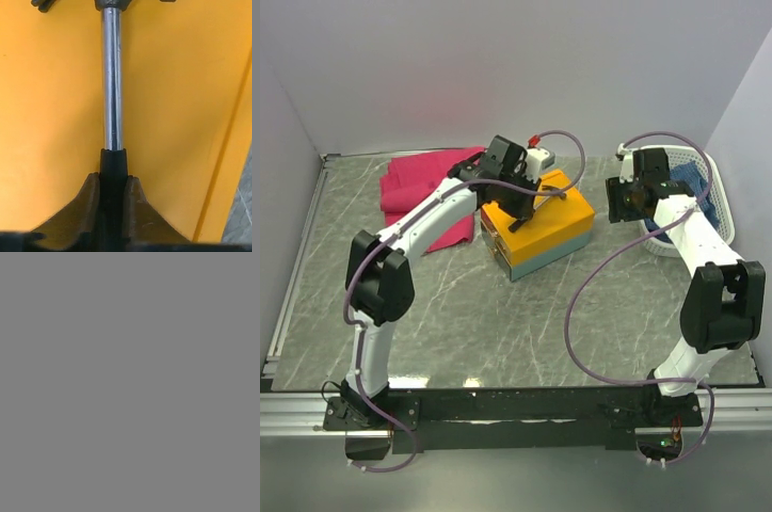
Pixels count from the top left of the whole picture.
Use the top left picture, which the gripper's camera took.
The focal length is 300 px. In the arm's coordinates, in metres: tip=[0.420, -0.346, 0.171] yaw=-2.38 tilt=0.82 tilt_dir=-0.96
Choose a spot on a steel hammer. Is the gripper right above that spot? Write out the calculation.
Steel hammer: at (109, 76)
Spot straight below the gripper: (117, 182)
Offset right in the picture: about -0.005 m
Offset up in the picture: about 0.051 m
Picture right, in the arm's axes = (cos(yaw), sin(yaw)) = (cos(-2.38), sin(-2.38)) = (-0.724, -0.690)
Picture up, in the arm's axes = (-sin(yaw), cos(yaw)) = (0.690, -0.724)
Move = offset right * picture right + offset up * picture up = -0.005 * (-0.724, -0.690) + 0.051 * (0.690, -0.724) = (0.039, -0.033) m
Target = tip + move = (0.420, -0.346) + (0.039, -0.033) = (0.459, -0.379) m
Length of the move = sqrt(0.039^2 + (-0.033)^2) = 0.051 m
Lined up (within 0.02 m)? 0.051 >= 0.02, so no
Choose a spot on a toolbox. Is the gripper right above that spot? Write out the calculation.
Toolbox: at (2, 114)
Spot straight below the gripper: (117, 182)
Offset right in the picture: about -0.056 m
Offset up in the picture: about 0.033 m
Picture right, in the arm's axes = (cos(yaw), sin(yaw)) = (cos(-2.38), sin(-2.38)) = (-0.724, -0.690)
Picture up, in the arm's axes = (-sin(yaw), cos(yaw)) = (0.690, -0.724)
Move = offset right * picture right + offset up * picture up = -0.056 * (-0.724, -0.690) + 0.033 * (0.690, -0.724) = (0.063, 0.015) m
Target = tip + move = (0.420, -0.346) + (0.063, 0.015) = (0.483, -0.331) m
Length of the move = sqrt(0.063^2 + 0.015^2) = 0.065 m
Lined up (within 0.02 m)? 0.065 >= 0.02, so no
